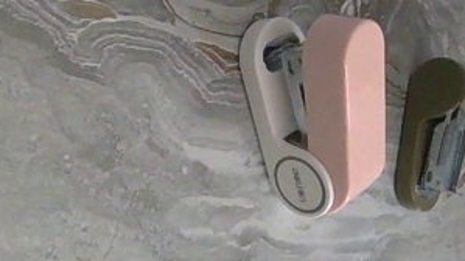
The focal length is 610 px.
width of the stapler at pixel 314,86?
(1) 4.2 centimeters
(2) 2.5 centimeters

1

